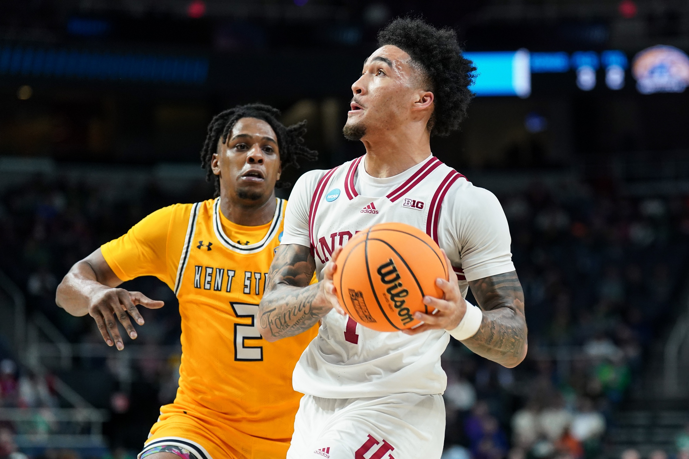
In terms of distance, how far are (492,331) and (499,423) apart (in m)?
11.1

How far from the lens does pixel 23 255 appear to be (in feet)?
53.2

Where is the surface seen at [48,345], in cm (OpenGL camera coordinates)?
(-554, -217, -1485)

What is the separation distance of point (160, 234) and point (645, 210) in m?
17.3

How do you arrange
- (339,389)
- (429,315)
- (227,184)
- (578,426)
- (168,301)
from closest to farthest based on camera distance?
(429,315) < (339,389) < (227,184) < (578,426) < (168,301)

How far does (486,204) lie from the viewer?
3.36 m

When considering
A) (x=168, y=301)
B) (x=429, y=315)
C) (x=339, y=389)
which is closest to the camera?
(x=429, y=315)

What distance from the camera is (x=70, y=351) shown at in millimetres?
14414

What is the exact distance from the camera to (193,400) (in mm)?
4422

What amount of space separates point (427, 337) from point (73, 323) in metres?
12.8

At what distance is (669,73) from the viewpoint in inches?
770

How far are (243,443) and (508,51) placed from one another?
16662 mm

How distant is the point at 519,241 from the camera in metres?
18.7

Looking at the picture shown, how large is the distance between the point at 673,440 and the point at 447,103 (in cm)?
1278

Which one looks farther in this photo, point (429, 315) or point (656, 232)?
point (656, 232)

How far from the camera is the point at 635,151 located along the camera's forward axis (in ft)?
75.0

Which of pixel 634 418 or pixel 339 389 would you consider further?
pixel 634 418

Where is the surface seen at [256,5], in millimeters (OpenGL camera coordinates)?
(-2613, 6654, -23547)

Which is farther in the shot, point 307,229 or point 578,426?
point 578,426

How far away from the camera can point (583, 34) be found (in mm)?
19969

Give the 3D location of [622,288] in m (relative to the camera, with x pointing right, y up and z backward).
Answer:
(5.97, -1.26, -17.08)

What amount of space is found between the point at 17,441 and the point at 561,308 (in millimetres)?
10351

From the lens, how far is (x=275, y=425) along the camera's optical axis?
437 cm
